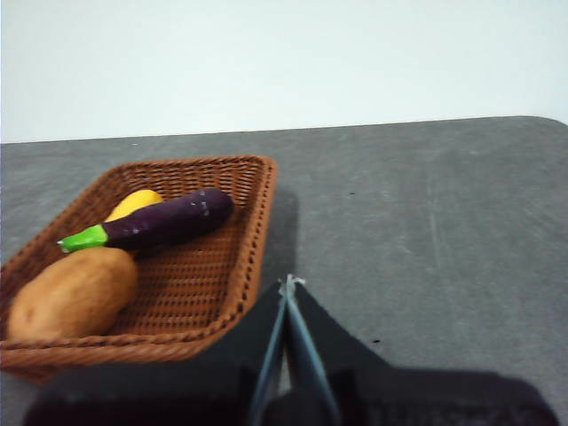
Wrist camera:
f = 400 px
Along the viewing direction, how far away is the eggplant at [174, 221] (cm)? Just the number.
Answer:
36.6
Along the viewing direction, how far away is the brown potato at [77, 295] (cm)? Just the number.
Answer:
27.0
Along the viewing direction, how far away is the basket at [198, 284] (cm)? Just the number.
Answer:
35.0
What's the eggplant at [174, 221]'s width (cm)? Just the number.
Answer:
3.4
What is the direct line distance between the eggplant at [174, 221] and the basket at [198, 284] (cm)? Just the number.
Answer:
6.3
